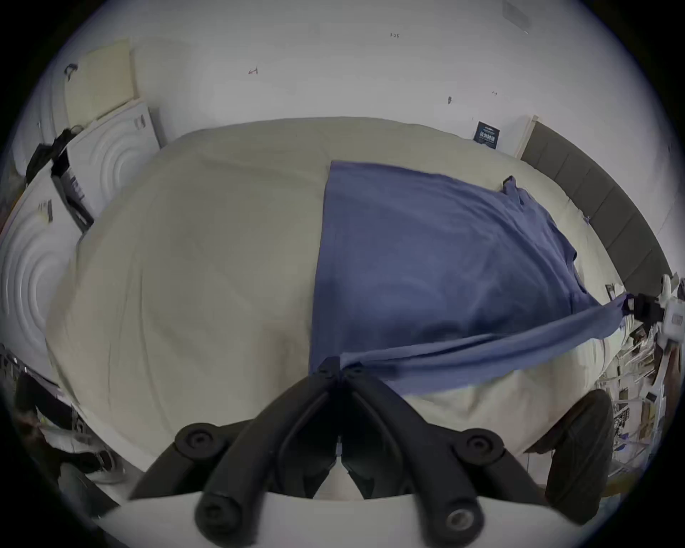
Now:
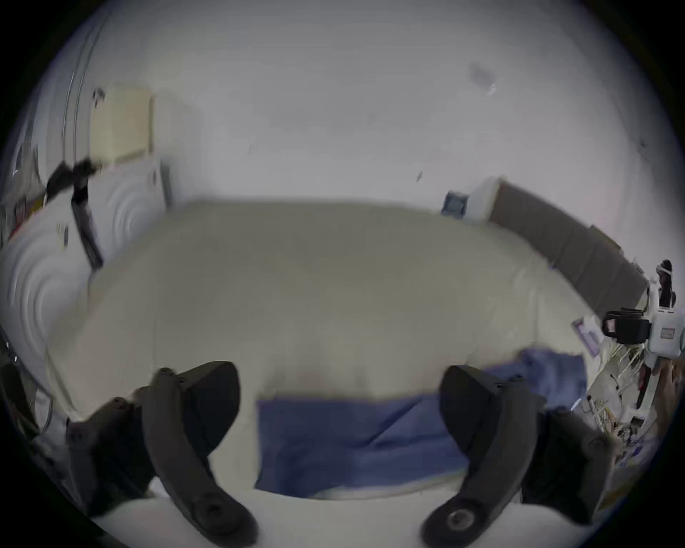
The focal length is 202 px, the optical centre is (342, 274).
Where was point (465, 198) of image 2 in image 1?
[496, 132]
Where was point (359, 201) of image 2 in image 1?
[380, 121]
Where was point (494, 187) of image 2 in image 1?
[528, 126]
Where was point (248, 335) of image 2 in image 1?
[258, 273]
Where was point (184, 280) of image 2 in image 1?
[176, 215]
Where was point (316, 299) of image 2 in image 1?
[350, 220]
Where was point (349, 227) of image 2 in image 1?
[375, 144]
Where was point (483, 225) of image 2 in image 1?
[515, 163]
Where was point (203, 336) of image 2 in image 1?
[198, 282]
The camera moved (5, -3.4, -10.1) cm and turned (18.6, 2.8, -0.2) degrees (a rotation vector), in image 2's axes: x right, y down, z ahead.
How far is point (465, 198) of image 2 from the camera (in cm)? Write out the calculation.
Match in image 1: (496, 132)
Lens distortion: too large to triangulate
Depth ≈ 112.7 cm
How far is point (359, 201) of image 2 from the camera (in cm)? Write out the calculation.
Match in image 1: (380, 121)
Lens distortion: too large to triangulate
Depth ≈ 112.5 cm
